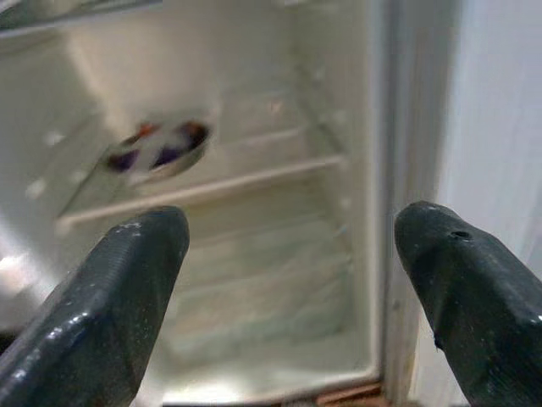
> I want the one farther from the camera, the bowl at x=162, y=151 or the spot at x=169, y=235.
bowl at x=162, y=151
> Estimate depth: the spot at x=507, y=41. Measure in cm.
20.7
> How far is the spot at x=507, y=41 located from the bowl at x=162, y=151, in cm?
41.1
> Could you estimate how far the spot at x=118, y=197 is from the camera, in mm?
462
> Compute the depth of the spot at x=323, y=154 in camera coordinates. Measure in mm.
463
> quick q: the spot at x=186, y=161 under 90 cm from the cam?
yes
